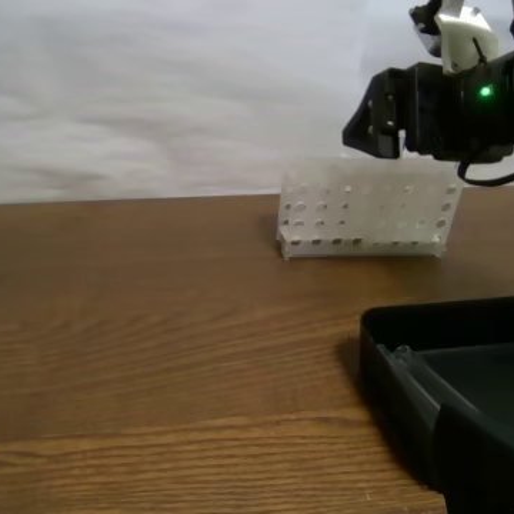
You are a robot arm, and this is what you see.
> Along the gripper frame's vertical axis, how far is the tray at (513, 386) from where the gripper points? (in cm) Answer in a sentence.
The up/down offset of the tray at (513, 386) from the tool axis, in the gripper's own frame, is 16.3 cm down.
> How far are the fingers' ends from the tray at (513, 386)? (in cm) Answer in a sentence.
The tray at (513, 386) lies roughly 34.1 cm from the fingertips.
